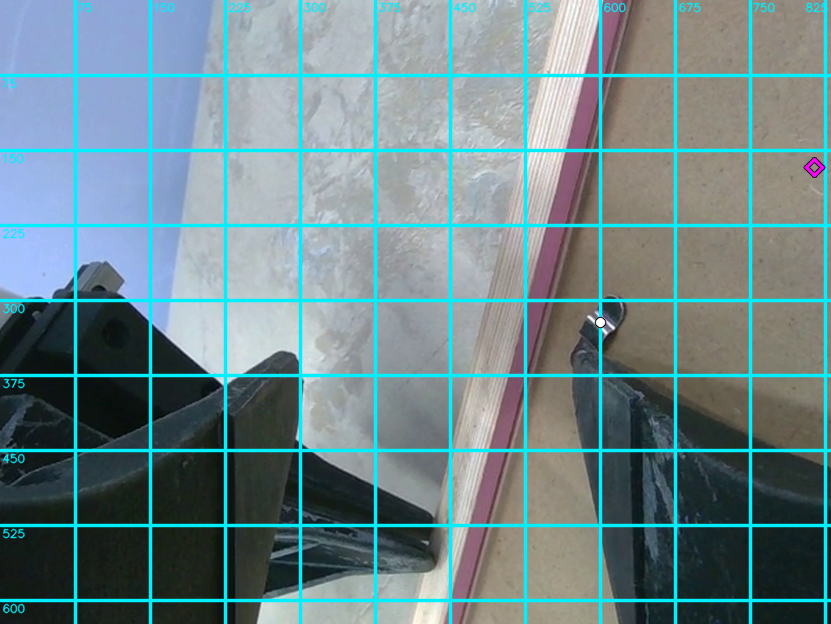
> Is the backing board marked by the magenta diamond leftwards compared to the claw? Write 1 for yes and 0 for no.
0
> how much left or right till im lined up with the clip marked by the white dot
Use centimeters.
4.3 to the right
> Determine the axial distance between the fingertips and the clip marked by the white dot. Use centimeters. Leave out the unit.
1.3
